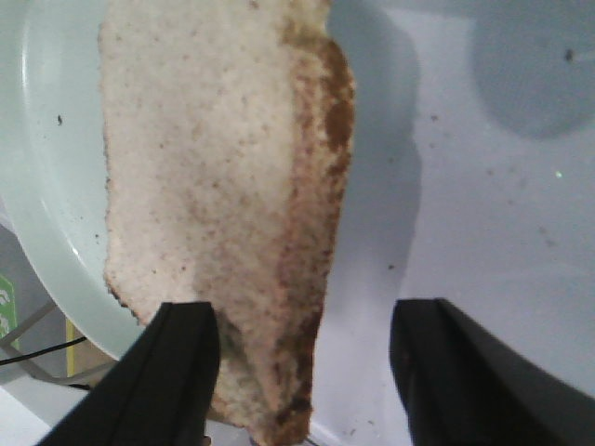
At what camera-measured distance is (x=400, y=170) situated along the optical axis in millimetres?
127

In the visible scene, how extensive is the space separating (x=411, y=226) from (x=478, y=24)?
0.175ft

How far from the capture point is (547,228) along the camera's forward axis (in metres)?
0.110

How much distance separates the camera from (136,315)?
0.164 metres

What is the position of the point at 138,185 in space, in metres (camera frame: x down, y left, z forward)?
(-0.009, 0.051, 0.151)

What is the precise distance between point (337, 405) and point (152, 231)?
0.086m

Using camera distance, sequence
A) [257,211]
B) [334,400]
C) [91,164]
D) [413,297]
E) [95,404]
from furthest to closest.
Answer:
[91,164], [334,400], [413,297], [257,211], [95,404]

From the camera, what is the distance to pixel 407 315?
10.5 cm

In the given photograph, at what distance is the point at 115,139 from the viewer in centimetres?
16.0

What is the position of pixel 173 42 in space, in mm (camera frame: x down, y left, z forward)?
(-46, 33, 124)

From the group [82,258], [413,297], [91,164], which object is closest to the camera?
[413,297]

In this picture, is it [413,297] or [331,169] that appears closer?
[331,169]

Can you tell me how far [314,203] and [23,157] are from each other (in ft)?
0.626

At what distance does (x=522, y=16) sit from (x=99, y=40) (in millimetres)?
129

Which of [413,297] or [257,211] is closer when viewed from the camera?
[257,211]

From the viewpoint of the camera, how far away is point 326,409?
0.163 meters

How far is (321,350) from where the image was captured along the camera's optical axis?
0.158 metres

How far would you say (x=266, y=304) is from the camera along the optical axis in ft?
0.370

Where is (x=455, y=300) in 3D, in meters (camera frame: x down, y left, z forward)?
(0.024, -0.044, 0.127)

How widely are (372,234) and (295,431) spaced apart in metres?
0.058

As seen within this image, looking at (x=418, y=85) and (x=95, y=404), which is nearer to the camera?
(x=95, y=404)

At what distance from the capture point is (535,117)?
0.350ft
